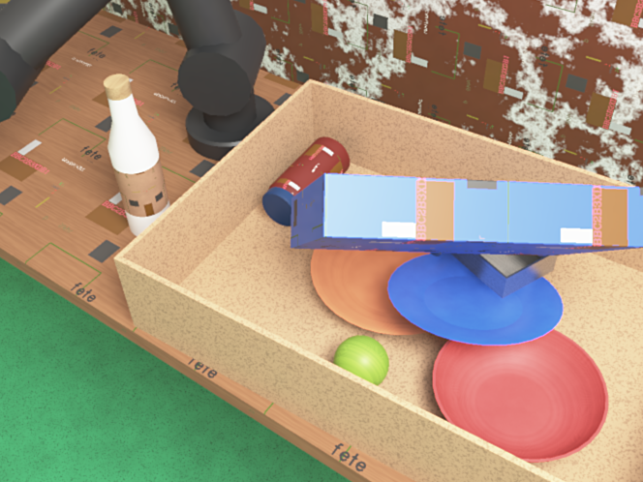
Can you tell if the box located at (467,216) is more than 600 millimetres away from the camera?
Yes.
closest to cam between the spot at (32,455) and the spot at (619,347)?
The spot at (619,347).
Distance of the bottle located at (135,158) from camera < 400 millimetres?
No.
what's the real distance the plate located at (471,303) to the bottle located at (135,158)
437 millimetres.
